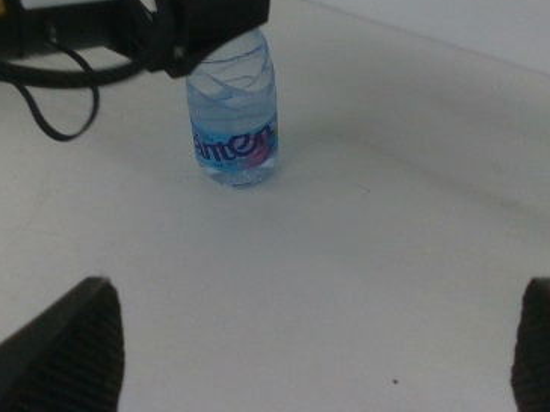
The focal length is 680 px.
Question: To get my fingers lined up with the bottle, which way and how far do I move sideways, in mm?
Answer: About 46 mm to the left.

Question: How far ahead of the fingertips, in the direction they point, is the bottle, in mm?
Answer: Around 345 mm forward.

